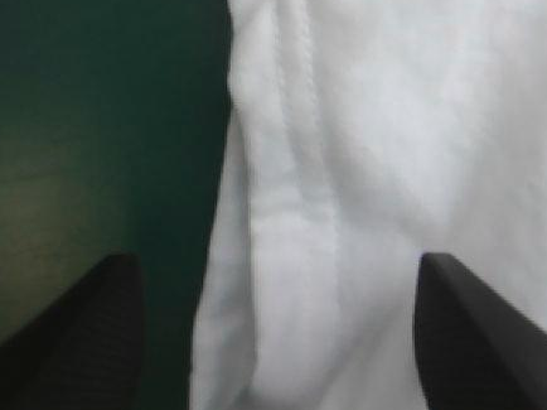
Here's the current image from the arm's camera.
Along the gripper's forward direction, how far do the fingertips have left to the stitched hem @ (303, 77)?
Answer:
Approx. 16 millimetres
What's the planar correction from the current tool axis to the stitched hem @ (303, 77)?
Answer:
Right by 4 millimetres, up by 39 millimetres
